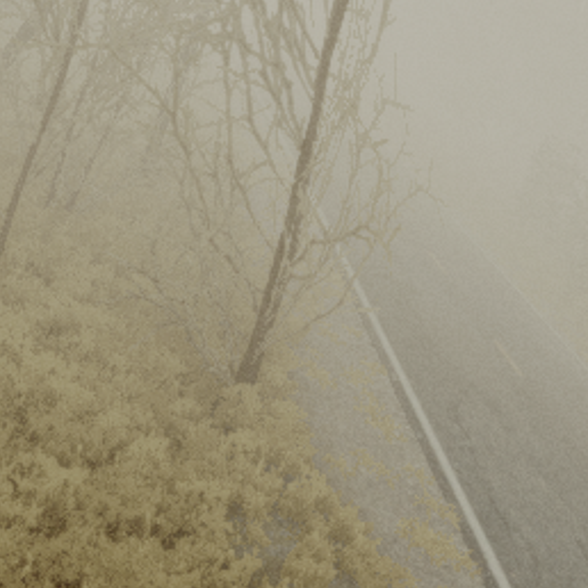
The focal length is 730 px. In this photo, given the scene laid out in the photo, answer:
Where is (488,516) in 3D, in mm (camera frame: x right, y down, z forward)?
(2859, 3301, 10468)

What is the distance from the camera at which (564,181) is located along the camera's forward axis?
32090mm

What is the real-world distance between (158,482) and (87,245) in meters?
5.43

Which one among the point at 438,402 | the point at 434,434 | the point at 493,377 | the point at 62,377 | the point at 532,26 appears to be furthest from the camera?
the point at 532,26

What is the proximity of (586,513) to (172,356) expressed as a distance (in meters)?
7.27

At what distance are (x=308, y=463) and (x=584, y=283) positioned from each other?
1916 centimetres

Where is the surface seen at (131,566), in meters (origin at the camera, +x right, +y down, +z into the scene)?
(-1.53, 2.58, 6.65)

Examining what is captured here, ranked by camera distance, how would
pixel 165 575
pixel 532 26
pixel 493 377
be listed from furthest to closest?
pixel 532 26 > pixel 493 377 > pixel 165 575

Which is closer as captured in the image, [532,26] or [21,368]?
[21,368]

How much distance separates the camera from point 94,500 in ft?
23.4

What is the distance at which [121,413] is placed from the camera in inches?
347

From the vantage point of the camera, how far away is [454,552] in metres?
9.36

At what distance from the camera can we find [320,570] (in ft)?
24.7

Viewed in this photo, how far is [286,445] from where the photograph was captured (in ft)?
30.9

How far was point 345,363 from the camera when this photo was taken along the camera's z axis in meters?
13.1

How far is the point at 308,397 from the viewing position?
1147 centimetres

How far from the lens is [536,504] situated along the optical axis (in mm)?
11303

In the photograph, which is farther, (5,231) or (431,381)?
(431,381)

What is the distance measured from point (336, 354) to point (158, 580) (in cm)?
723

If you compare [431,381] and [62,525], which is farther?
[431,381]

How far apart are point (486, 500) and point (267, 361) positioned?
3.97 m
